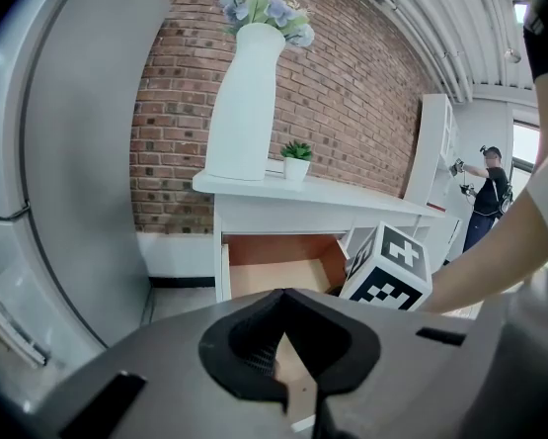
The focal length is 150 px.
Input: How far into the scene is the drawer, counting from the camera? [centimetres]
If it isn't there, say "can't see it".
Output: 40.1 centimetres.
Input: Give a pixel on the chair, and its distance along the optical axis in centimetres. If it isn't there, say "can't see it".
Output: can't see it
